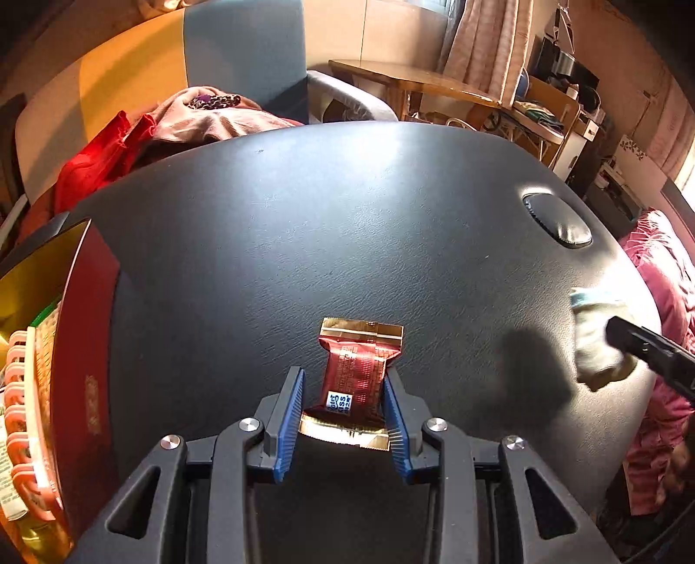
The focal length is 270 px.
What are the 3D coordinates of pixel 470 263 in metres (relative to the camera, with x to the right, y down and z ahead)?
(0.106, -0.032, 0.201)

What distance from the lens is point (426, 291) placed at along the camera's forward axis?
0.18 m

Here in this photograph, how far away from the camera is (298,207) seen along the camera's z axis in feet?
0.72

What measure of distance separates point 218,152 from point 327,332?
0.988ft

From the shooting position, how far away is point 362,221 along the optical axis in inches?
8.47

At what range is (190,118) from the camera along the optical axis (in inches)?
14.23

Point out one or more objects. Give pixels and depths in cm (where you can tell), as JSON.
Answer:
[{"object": "oval cushion plug", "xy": [558, 219], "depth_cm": 27.2}, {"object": "red container", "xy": [83, 330]}, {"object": "sock", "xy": [597, 334]}, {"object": "black padded table", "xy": [304, 226], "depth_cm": 20.7}]

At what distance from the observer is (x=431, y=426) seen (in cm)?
7.3

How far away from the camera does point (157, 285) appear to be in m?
0.17

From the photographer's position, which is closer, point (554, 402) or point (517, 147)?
point (554, 402)

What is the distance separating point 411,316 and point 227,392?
12.2 centimetres

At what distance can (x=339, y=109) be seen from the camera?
0.96 m

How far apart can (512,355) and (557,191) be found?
1.296 ft

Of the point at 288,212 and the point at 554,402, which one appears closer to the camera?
the point at 554,402

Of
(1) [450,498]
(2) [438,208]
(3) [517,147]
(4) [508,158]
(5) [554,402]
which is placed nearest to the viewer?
(1) [450,498]

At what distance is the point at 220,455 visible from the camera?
0.06 metres

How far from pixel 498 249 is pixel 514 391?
0.14 m

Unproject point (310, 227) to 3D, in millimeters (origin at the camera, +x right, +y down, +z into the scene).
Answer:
(-25, -61, 206)
